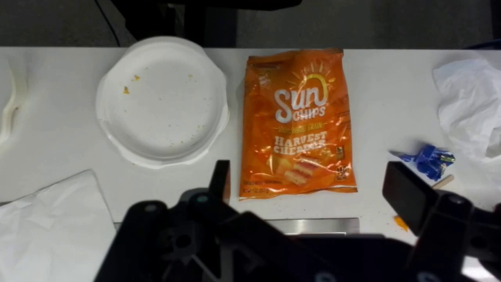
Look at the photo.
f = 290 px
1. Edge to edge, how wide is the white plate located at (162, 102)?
approx. 0.142 metres
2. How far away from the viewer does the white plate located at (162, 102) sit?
approx. 0.331 metres
